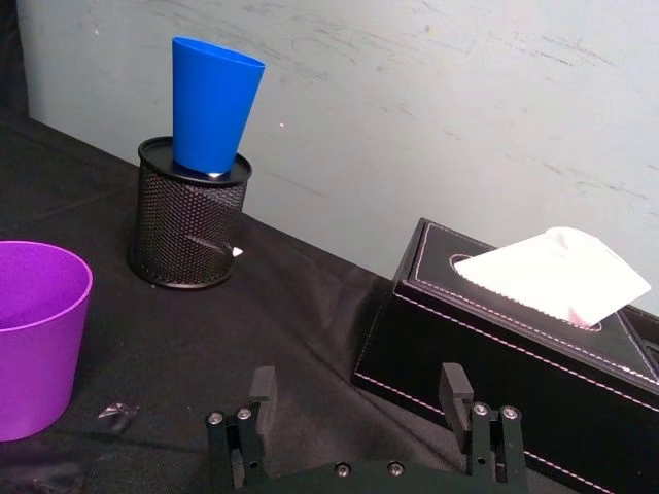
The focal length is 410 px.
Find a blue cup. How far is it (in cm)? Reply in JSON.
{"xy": [216, 77], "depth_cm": 25.9}
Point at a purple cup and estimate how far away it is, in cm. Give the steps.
Position in the image: (44, 278)
Edge pixels: (46, 244), (46, 427)
Apparent size = 427 - 244 = 183 px
Real size: about 9.1 cm
Distance from the camera = focal length * real size / apparent size = 410 * 9.1 / 183 = 20.4 cm
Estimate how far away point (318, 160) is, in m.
0.705
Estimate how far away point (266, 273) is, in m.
0.380
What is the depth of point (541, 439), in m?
0.269
